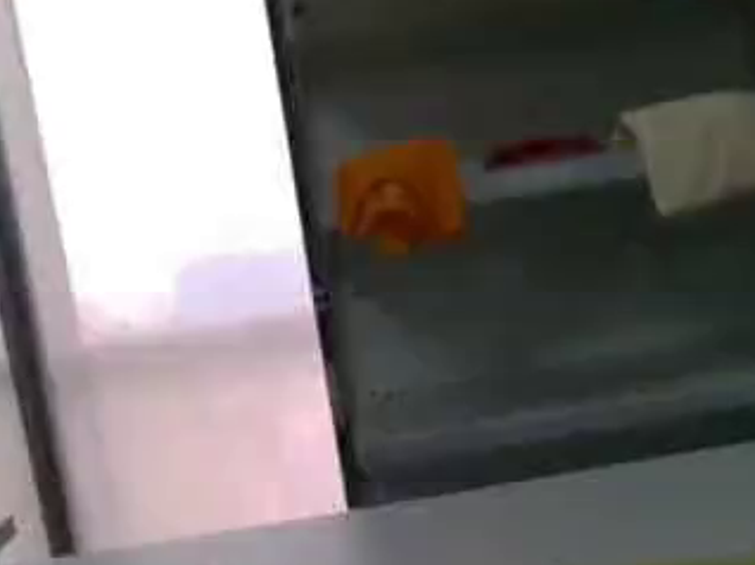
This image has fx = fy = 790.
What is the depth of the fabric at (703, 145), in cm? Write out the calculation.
Physical size ~ 15.5 cm
Edges: (691, 97), (717, 201)
Apparent size = sqrt((717 - 691)**2 + (201 - 97)**2) = 107 px
Distance from the camera = focal length * physical size / apparent size = 790 * 15.5 / 107 = 114.4 cm
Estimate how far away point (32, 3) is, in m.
1.677
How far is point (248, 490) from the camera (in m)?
1.789
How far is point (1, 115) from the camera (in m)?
1.719
